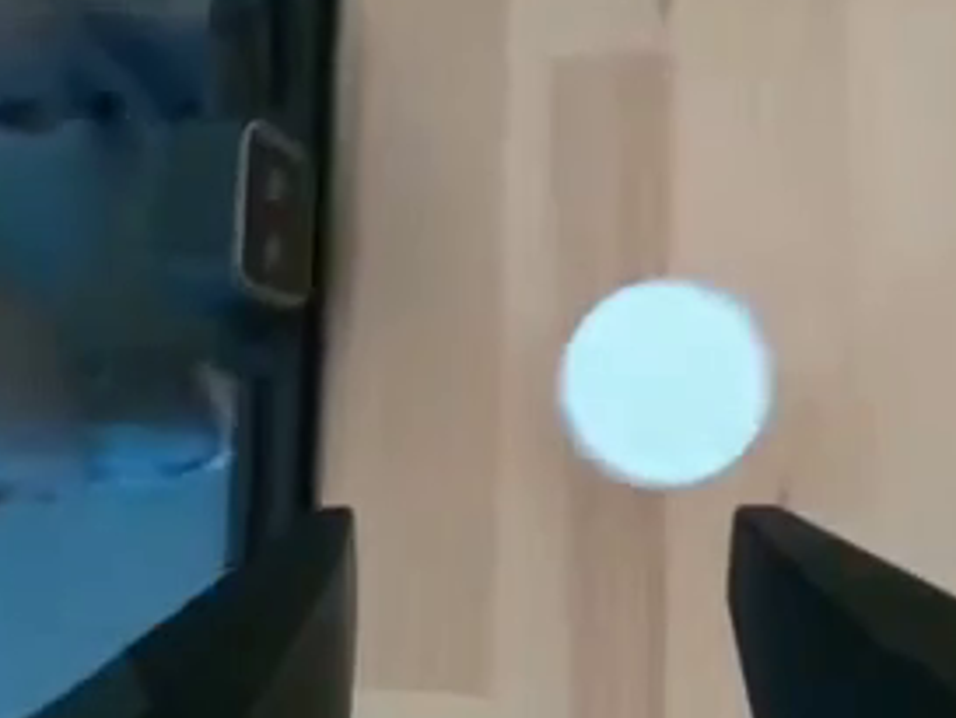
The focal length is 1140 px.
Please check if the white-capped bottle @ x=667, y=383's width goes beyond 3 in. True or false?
False.
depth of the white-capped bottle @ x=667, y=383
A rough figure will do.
Somewhere near 25 cm.
